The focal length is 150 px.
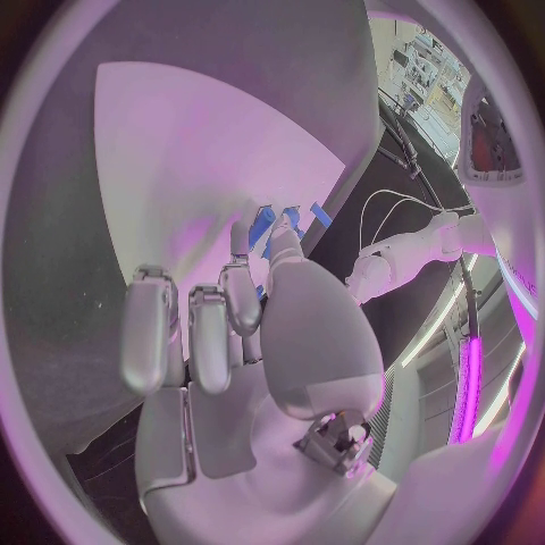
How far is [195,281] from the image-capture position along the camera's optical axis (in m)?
0.15

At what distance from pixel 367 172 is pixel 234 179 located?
0.75 metres

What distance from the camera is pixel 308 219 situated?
319 millimetres

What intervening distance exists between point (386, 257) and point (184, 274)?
441 millimetres

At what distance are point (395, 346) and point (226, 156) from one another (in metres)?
1.30

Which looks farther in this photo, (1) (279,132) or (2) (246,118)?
(1) (279,132)

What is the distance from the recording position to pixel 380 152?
1.675 ft

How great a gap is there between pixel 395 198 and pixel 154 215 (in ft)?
2.91

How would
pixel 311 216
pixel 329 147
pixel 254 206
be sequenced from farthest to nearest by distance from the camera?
pixel 311 216 → pixel 329 147 → pixel 254 206

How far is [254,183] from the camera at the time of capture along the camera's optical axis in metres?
0.13

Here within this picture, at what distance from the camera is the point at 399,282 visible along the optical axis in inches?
12.22

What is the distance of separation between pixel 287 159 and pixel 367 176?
2.254 feet

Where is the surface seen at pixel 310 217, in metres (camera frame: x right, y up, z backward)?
(0.096, 0.097, -0.323)

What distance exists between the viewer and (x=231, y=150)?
0.286 ft

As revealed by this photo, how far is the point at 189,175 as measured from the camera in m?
0.08

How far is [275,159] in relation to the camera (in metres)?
0.12

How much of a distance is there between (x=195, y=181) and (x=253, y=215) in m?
0.07

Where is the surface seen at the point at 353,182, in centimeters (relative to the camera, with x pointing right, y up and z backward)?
(33.7, 28.1, -50.3)

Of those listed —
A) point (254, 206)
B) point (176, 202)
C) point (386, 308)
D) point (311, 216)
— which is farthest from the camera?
point (386, 308)

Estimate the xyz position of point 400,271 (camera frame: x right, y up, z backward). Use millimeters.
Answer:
(345, 0, -309)

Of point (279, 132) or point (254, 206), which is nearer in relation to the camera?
point (279, 132)

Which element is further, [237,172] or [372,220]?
[372,220]

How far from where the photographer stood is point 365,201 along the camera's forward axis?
63.1 cm
